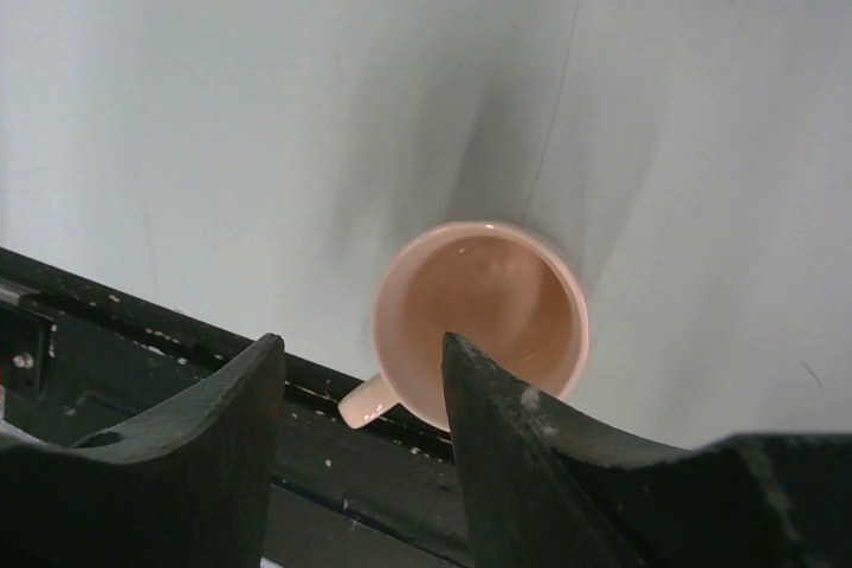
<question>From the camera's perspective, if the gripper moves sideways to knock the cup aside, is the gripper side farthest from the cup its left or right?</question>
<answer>left</answer>
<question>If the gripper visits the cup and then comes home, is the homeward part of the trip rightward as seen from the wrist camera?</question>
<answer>no</answer>
